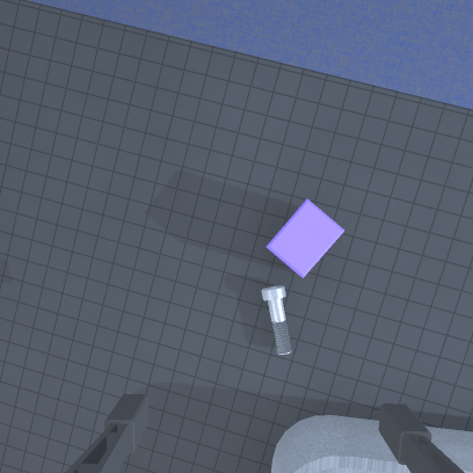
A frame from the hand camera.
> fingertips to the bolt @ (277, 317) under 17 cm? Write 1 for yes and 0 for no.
1
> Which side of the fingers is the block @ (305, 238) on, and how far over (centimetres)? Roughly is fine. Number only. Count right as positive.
3
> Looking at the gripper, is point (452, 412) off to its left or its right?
right
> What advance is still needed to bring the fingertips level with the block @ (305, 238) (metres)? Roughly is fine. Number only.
0.07
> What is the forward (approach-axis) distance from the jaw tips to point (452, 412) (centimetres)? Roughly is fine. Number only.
9
